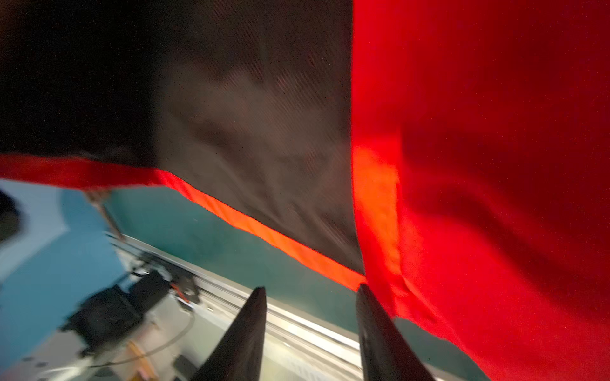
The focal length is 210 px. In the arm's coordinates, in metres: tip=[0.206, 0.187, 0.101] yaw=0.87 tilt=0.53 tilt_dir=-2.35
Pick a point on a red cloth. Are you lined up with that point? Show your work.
Red cloth: pixel (515, 50)
Spot straight below the gripper: (357, 210)
Gap right in the picture ≈ 0.060 m
Gap up in the picture ≈ 0.094 m
Picture right, in the arm's axes = (cos(yaw), sin(yaw)) = (cos(0.87), sin(0.87)) = (0.645, 0.764)
Picture up, in the arm's axes = (-sin(yaw), cos(yaw)) = (-0.764, 0.645)
Move = gap right * picture right + gap up * picture up = 0.060 * (0.645, 0.764) + 0.094 * (-0.764, 0.645) = (-0.033, 0.106) m
Goal = tip + move = (0.206, 0.187) + (-0.033, 0.106) = (0.173, 0.293) m
Length of the move = sqrt((-0.033)^2 + 0.106^2) = 0.111 m
Lined up (within 0.02 m)? 0.111 >= 0.02, so no
